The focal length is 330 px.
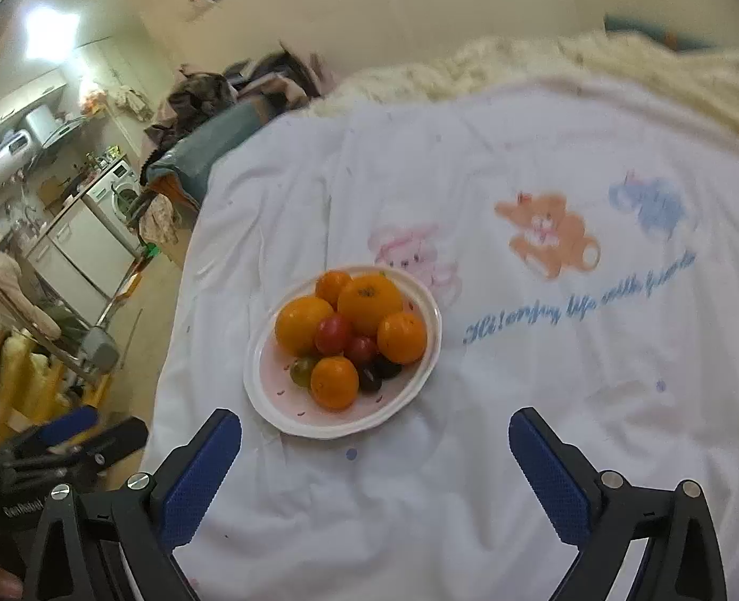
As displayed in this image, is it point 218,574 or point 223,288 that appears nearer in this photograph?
point 218,574

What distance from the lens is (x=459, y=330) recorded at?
283mm

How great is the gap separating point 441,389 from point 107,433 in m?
0.24

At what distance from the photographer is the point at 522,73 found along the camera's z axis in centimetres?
70.0

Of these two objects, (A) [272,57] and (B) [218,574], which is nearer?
(B) [218,574]

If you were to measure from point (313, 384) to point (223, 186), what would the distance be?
0.44 m

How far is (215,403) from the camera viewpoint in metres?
0.30

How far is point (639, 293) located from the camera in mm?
225

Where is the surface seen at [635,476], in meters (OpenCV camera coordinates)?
(0.183, 0.117, 0.144)

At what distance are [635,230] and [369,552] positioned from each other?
0.39 m

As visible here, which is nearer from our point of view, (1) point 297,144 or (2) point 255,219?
(2) point 255,219

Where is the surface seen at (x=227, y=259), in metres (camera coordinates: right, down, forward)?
(-0.209, -0.062, 0.449)

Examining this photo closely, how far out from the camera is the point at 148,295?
1758 mm

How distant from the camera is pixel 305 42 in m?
1.08

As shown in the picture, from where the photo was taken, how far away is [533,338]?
0.24 metres

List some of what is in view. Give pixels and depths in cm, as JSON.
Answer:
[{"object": "white sheet", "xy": [547, 390], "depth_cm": 21.4}]

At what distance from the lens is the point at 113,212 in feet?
6.50
